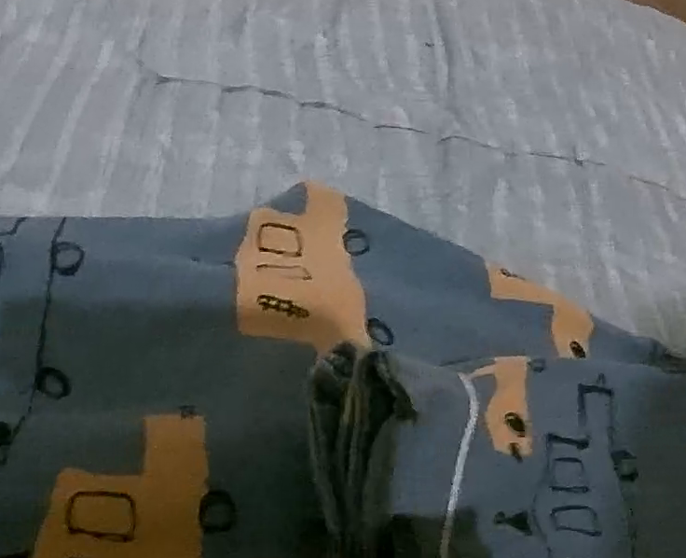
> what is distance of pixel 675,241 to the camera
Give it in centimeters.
About 32.9 cm from the camera.
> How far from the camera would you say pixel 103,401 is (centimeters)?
Roughly 17.5 cm.
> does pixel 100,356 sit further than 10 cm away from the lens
yes
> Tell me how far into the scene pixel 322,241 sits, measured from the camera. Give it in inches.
Close to 9.4 in.
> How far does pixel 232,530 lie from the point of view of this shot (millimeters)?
That's 163 mm.
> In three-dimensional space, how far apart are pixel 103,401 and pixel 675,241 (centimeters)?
I get 28.5 cm.
